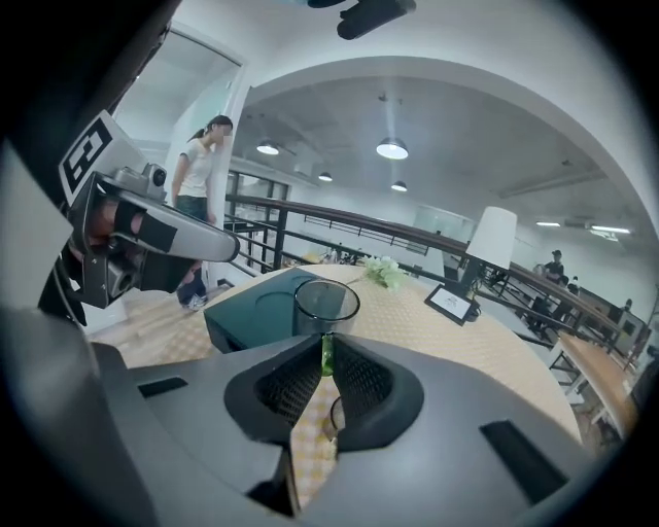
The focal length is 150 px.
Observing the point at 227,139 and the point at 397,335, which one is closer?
the point at 397,335

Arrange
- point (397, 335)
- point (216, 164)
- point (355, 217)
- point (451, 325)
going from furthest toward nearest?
point (216, 164) > point (355, 217) > point (451, 325) > point (397, 335)

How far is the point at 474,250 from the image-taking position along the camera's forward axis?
0.40 m

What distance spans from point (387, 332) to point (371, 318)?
5.2cm

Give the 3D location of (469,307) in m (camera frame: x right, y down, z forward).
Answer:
(0.461, 0.163, 0.397)

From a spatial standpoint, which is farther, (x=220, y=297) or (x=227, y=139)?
(x=227, y=139)

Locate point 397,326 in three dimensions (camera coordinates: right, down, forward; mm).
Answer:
(163, 166, 338)

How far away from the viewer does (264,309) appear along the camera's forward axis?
0.21 meters

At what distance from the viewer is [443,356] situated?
0.853 ft

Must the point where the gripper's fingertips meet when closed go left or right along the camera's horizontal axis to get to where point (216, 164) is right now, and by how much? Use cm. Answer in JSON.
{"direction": "left", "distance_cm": 99.8}

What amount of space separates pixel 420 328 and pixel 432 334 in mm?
37

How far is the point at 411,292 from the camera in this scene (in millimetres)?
524

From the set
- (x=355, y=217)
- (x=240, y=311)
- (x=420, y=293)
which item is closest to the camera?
(x=240, y=311)

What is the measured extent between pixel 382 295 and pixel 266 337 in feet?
1.25

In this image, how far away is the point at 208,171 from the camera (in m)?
1.03

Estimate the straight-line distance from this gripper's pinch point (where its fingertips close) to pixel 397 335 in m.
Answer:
0.28

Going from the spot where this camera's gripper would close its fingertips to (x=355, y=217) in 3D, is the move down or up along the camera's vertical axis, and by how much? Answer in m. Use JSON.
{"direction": "up", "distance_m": 0.301}

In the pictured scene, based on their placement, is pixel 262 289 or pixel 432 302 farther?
pixel 432 302

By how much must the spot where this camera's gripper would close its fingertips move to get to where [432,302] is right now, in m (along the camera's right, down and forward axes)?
(0.356, 0.096, 0.352)

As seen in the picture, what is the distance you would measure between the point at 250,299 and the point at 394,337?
30.0cm

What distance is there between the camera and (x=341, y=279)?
1.656 feet

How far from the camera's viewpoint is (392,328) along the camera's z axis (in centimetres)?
32.8

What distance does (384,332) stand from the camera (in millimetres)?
309

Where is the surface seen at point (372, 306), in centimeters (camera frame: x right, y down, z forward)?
(11.3, 13.0, 39.9)

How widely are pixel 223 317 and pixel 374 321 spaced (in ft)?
1.00

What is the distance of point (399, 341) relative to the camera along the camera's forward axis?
293 mm

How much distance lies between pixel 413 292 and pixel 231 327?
569 millimetres
